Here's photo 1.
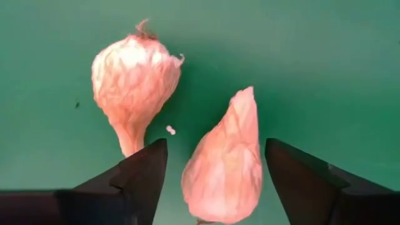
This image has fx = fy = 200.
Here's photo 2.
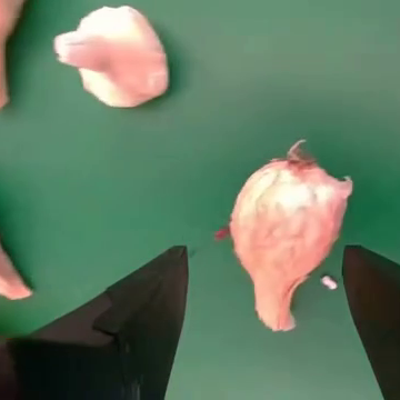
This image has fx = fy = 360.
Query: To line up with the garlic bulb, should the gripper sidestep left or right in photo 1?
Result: left
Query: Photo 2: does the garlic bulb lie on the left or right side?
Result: right
